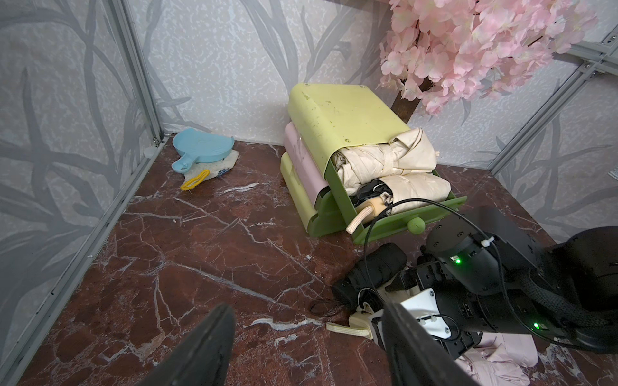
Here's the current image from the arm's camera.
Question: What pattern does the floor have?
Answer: Marble-like with pale veins

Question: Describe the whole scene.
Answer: A black robot arm with small green lights reaches in from the right over a dark reddish floor, near some black and cream items. Behind it is a green and pink holder with rolled cream and black fabric-like items in it, with pink blossoms above. A blue dustpan-like item lies near the back left, and pale walls with a branch pattern surround the area.

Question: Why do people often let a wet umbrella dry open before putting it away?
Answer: Drying it open helps prevent mildew, bad smells and rust.

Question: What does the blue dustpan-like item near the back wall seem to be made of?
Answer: Plastic

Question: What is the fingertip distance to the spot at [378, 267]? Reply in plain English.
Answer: Straight-line range from the fingertips to the spot at [378, 267]: 34.3 cm.

